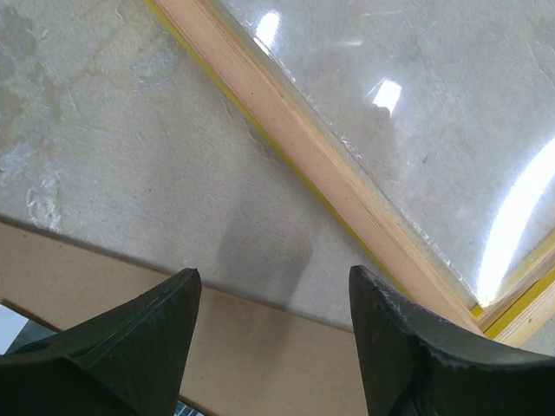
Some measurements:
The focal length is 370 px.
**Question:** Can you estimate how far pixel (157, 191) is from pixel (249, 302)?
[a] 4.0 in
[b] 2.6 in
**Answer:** [b]

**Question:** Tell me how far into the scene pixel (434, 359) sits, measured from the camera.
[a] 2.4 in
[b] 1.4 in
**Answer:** [a]

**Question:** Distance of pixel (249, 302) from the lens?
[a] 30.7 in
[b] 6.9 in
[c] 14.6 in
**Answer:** [b]

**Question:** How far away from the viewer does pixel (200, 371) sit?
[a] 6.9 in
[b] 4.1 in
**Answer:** [a]

